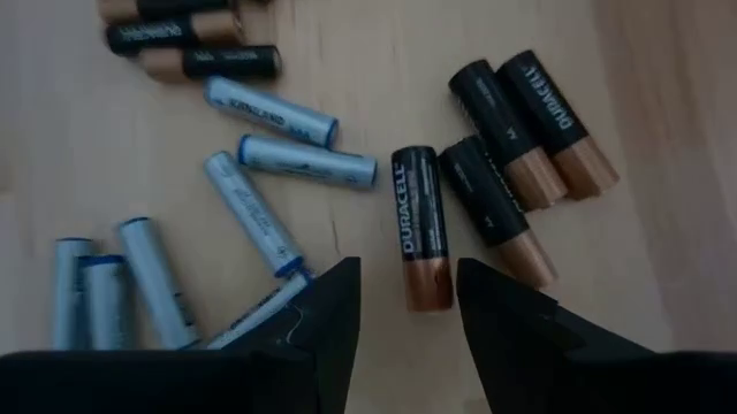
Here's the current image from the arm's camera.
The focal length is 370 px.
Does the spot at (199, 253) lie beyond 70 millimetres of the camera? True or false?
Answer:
true
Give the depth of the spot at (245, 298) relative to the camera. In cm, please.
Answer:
11.8 centimetres
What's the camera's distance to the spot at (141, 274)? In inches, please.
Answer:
4.4 inches
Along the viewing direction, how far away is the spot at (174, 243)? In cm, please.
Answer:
12.1 centimetres
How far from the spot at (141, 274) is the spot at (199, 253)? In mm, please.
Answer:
17 millimetres
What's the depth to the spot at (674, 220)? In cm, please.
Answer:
11.8 centimetres
